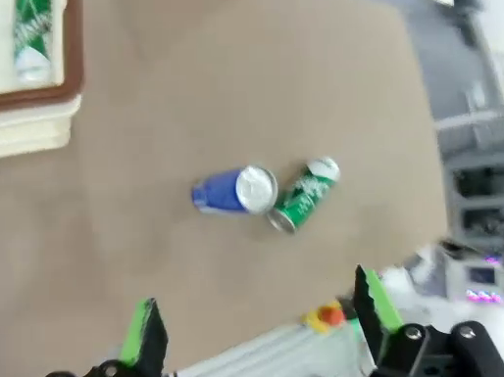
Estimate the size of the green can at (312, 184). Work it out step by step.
True span ≈ 14.2 cm
Opposite edges: (278, 229), (332, 159)
Span in the image = √((332 − 278)² + (229 − 159)²) = 88 px
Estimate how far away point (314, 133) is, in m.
0.605
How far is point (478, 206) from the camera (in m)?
2.059
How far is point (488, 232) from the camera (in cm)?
206.0
